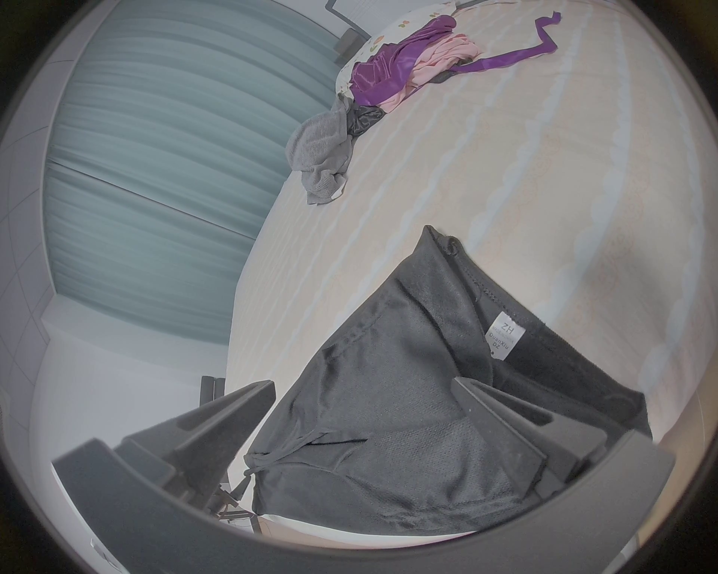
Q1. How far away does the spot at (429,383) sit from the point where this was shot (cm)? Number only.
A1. 11.6

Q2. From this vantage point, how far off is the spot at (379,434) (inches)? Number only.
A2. 5.3

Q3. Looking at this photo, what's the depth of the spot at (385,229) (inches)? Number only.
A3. 8.7

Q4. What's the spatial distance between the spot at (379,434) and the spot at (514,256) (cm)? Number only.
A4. 17.0

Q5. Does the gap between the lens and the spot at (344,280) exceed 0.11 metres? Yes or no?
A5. Yes

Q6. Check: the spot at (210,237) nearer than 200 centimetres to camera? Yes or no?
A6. Yes

